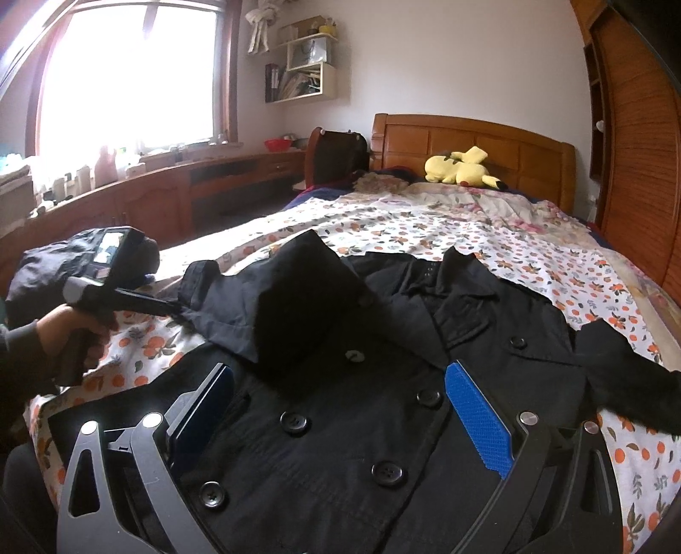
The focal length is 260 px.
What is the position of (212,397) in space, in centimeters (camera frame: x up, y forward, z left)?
(-4.2, 8.8, 5.1)

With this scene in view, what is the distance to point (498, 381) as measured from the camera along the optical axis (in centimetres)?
24.1

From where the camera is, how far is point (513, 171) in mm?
1305

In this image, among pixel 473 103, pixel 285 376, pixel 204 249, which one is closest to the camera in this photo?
pixel 285 376

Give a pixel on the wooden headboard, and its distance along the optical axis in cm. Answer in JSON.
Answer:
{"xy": [490, 141], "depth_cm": 132.7}

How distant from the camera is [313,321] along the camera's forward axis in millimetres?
306

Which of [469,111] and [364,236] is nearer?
[364,236]

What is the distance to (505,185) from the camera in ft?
3.889

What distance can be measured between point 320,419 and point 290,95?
2.296 m

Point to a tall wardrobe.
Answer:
[634, 171]

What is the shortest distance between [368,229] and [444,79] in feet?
5.220

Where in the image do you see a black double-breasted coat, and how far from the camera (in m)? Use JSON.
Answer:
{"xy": [341, 448], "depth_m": 0.185}

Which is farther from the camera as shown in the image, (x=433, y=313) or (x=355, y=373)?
(x=433, y=313)

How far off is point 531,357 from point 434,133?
1.739 meters

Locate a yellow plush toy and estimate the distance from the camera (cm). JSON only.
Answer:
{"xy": [462, 171], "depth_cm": 133.4}

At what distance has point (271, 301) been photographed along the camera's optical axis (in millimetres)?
260

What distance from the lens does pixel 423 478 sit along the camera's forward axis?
15.3 centimetres

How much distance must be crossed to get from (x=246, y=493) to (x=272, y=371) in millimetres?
137

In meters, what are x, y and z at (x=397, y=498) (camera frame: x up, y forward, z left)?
(-0.147, 0.139, -0.040)

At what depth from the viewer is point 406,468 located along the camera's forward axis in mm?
162

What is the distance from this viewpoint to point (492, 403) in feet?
0.243

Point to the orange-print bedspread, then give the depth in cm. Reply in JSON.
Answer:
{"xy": [468, 239], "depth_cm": 69.0}
